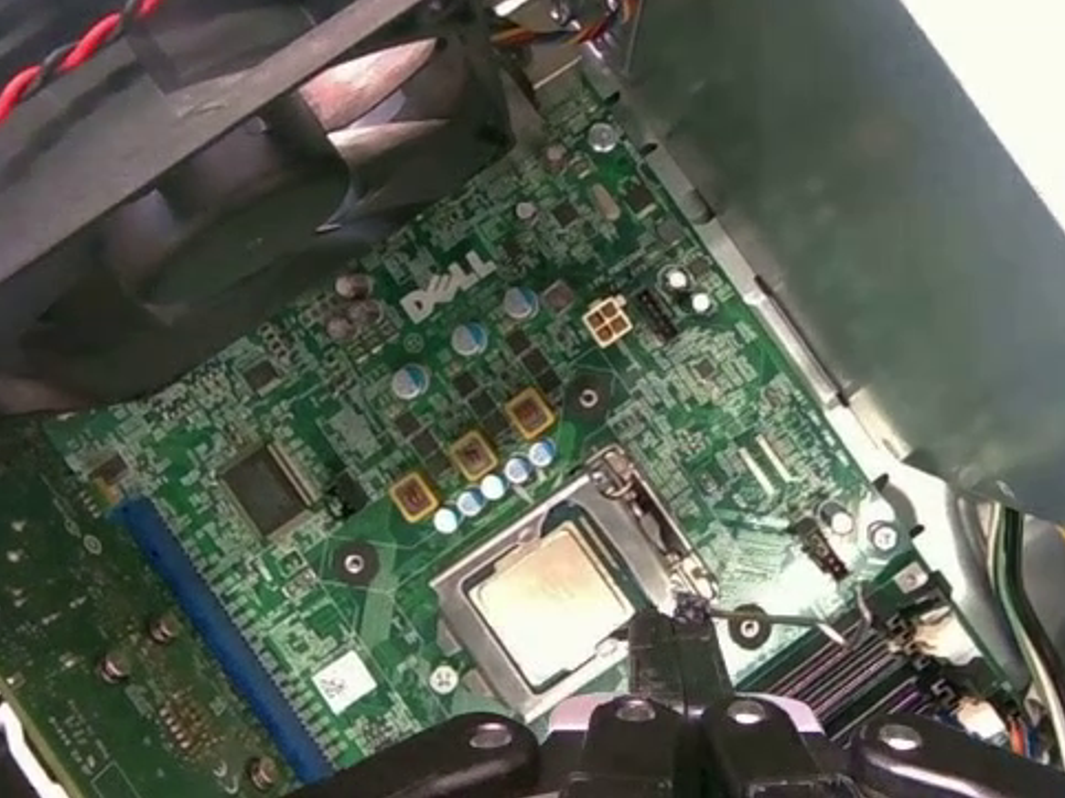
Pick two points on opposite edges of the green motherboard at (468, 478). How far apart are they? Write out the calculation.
Physical span ~ 18.1 cm
Edges: (31, 731), (755, 313)
Span in pixels = sqrt((755 - 31)**2 + (731 - 313)**2) = 836 px
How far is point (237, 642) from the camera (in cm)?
22.1
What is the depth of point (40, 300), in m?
0.124
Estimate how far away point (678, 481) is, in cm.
23.5
